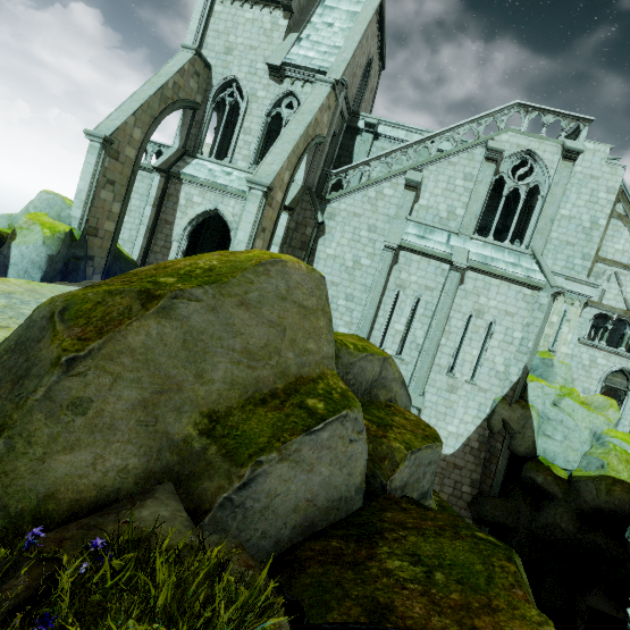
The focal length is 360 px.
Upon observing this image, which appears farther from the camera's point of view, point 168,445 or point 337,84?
point 337,84

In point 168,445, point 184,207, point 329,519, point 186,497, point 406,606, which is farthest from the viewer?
point 184,207

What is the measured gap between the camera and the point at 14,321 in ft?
28.7

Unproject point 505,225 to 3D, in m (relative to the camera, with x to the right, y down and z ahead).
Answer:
(12.00, -5.64, 22.06)

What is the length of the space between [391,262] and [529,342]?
274 inches

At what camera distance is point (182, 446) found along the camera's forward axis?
447 cm

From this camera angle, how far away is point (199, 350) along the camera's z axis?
16.5 ft

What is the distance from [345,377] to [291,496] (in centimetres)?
343

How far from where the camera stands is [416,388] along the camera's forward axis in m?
16.4

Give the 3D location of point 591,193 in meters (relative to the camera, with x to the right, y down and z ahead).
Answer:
(14.51, -6.36, 18.09)

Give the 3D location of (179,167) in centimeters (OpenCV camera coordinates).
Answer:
(-674, -742, 1832)

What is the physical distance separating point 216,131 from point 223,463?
871 inches

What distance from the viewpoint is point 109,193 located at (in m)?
15.5

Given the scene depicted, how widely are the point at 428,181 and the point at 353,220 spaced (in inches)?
162

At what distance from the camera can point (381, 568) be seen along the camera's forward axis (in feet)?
13.2

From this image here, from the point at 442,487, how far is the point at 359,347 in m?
11.7

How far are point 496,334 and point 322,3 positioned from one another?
1952 centimetres

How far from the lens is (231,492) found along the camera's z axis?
4055mm

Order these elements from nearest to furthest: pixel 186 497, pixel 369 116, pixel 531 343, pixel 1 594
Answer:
pixel 1 594 < pixel 186 497 < pixel 531 343 < pixel 369 116

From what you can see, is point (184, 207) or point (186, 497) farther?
point (184, 207)

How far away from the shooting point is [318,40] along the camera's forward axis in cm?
1798

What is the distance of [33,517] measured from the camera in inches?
140

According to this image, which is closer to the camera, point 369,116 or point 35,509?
point 35,509
